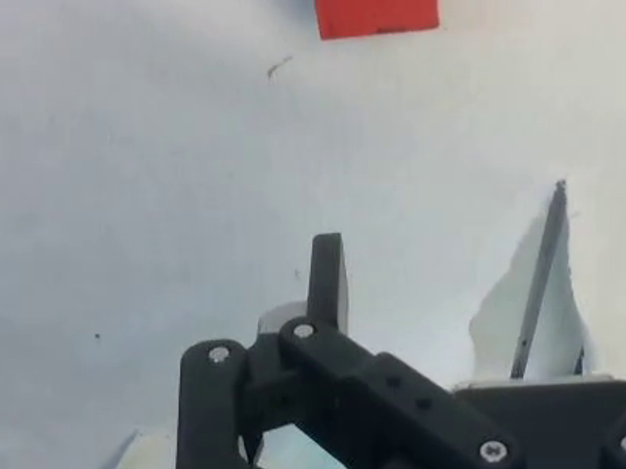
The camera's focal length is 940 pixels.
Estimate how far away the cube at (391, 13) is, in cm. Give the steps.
Physical span ≈ 5.0 cm
Endpoints: (316, 13), (440, 13)
Span in the image = 440 − 316 = 124 px
Depth = focal length × physical span ÷ span in the image = 940 × 5.0 ÷ 124 = 37.9 cm
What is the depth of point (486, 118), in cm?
47.0
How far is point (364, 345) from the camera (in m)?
0.576
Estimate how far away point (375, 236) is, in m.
0.521
